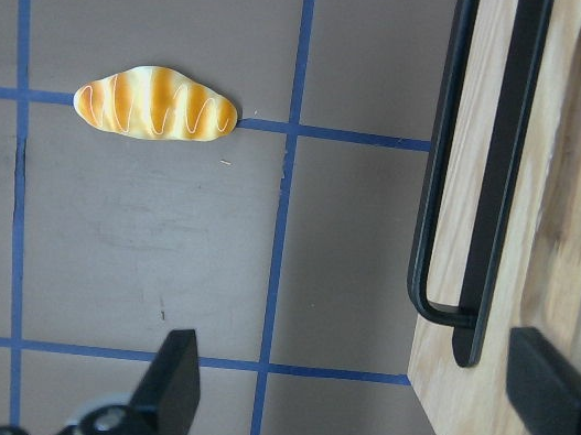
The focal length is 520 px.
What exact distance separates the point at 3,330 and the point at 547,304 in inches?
18.87

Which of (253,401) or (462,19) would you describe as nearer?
(462,19)

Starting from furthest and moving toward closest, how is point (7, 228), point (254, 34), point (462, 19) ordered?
1. point (7, 228)
2. point (254, 34)
3. point (462, 19)

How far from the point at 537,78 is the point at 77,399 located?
19.24 inches

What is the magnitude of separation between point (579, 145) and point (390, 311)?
1.075 ft

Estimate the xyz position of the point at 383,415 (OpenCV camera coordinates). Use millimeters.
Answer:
(93, 199, 514)

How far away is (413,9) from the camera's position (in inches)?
17.16

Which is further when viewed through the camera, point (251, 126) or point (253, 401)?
point (253, 401)

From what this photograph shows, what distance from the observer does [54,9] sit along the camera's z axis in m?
0.435

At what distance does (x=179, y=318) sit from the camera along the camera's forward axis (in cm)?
49.2

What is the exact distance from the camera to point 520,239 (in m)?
0.208

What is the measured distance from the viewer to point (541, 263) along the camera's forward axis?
19.6cm

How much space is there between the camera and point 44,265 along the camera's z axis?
1.578ft

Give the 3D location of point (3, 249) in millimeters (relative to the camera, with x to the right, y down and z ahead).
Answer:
(-258, 29, 477)

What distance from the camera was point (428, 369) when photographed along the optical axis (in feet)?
1.014

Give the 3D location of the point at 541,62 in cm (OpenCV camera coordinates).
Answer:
(10.4, -6.4, 20.8)

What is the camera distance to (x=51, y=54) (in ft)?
1.453

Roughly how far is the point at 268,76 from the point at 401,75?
0.117 metres

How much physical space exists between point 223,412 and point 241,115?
11.37 inches

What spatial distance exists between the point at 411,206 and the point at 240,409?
0.259 metres

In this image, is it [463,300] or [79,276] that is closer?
[463,300]

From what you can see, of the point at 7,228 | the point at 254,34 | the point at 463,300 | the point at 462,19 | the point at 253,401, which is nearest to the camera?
the point at 462,19

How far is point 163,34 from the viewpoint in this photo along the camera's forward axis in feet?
1.442
